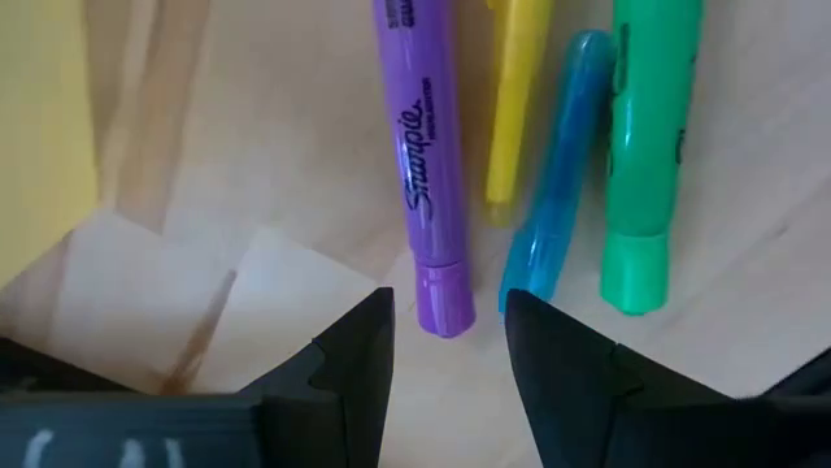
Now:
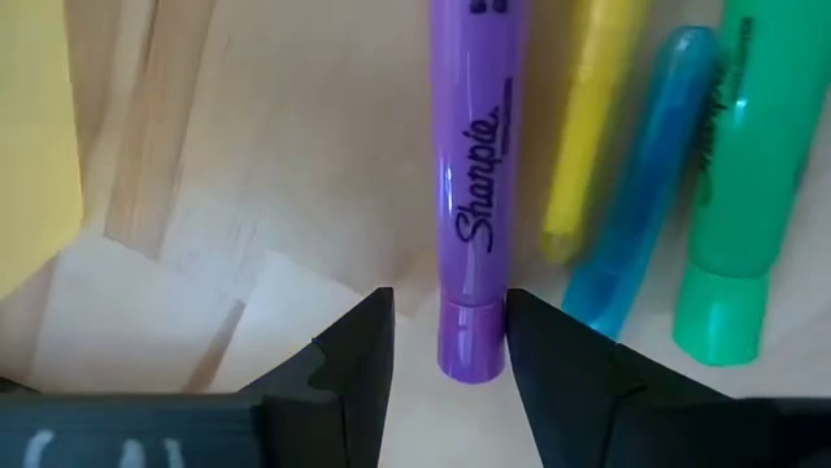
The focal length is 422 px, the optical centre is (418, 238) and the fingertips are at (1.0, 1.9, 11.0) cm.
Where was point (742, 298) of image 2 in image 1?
[649, 253]
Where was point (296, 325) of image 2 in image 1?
[282, 291]
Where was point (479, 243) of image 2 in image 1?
[422, 212]
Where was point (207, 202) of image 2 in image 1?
[204, 182]
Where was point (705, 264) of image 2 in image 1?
[618, 227]
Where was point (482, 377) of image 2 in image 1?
[455, 330]
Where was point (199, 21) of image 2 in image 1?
[196, 24]
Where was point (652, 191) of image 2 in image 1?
[569, 165]
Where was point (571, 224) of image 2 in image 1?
[508, 194]
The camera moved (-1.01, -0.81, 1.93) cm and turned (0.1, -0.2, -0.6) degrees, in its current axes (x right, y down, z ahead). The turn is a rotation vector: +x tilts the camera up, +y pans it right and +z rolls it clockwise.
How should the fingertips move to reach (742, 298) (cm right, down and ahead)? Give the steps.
In image 1: (649, 253)
Lens distortion: small
Without the rotation = (649, 253) rotated by (-0.1, 0.2, 0.6) degrees = (651, 256)
Shift in x = 651 − 742 = -91 px
Pixels from centre = 651 − 418 = 233 px
Depth = (focal length × move right − pixels from centre × move ahead) / shift = (422 × (-1.01) − 233 × 1.93) / (-91) = (-426.22 − 449.69) / (-91) = -875.91 / (-91) = 9.6 cm
Right of the camera = (x − centre x) × depth / focal length = (742 − 418) × 9.6 / 422 = 7.4 cm
Down from the camera = (y − centre y) × depth / focal length = (298 − 238) × 9.6 / 422 = 1.4 cm
From the fingertips = (right, down, depth) − fingertips = (7.4, 1.4, 9.6) − (1.0, 1.9, 11.0) = (6.4, -0.5, -1.4) cm
Between the fingers? no
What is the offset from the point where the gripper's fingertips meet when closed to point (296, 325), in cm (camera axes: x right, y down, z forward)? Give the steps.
In image 1: (282, 291)
Lens distortion: small
Without the rotation = (282, 291) rotated by (-0.1, 0.2, 0.6) degrees = (283, 290)
Shift in y = 290 − 325 = -35 px
Pixels from centre = 290 − 238 = 52 px
Depth = (focal length × move down − pixels from centre × move ahead) / shift = (422 × (-0.81) − 52 × 1.93) / (-35) = (-341.82 − 100.36) / (-35) = -442.18 / (-35) = 12.6 cm
Right of the camera = (x − centre x) × depth / focal length = (296 − 418) × 12.6 / 422 = -3.6 cm
Down from the camera = (y − centre y) × depth / focal length = (325 − 238) × 12.6 / 422 = 2.6 cm
From the fingertips = (right, down, depth) − fingertips = (-3.6, 2.6, 12.6) − (1.0, 1.9, 11.0) = (-4.6, 0.7, 1.6) cm
Between the fingers? maybe
